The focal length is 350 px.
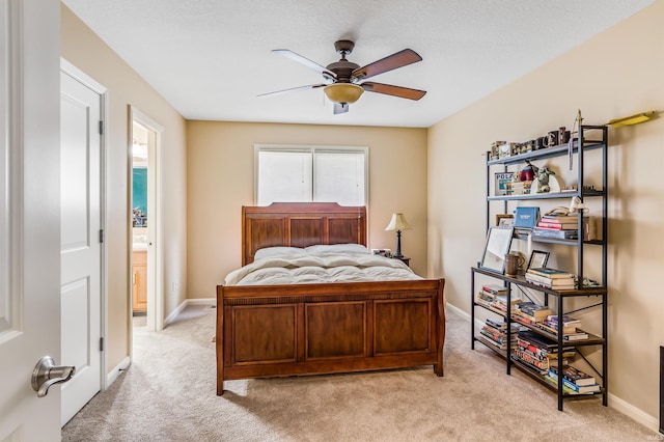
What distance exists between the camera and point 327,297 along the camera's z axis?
2.69 m

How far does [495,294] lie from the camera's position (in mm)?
3156

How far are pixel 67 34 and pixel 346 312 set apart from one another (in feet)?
8.44

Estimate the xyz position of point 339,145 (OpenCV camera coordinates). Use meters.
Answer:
(0.11, -1.09, 5.13)

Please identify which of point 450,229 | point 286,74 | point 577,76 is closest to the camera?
point 577,76

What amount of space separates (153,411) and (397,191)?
403cm

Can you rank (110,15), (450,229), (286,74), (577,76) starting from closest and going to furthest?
(110,15) < (577,76) < (286,74) < (450,229)

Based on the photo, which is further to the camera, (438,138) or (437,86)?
(438,138)

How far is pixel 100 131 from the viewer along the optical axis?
2.54 meters

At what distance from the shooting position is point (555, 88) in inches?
114

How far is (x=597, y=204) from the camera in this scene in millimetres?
2482

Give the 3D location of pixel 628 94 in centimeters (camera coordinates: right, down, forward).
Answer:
(191, -81, 228)

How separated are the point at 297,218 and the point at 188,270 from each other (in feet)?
5.54

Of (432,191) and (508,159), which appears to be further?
(432,191)

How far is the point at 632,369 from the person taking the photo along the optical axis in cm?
225

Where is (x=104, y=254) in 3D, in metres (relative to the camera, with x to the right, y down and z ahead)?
(-1.67, 0.25, 2.59)

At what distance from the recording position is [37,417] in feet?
2.42

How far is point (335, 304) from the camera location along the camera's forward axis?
8.86ft

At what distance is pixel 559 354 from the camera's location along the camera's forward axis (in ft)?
7.61

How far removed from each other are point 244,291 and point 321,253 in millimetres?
1616

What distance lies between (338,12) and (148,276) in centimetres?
324

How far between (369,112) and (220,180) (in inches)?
87.8

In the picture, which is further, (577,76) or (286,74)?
(286,74)
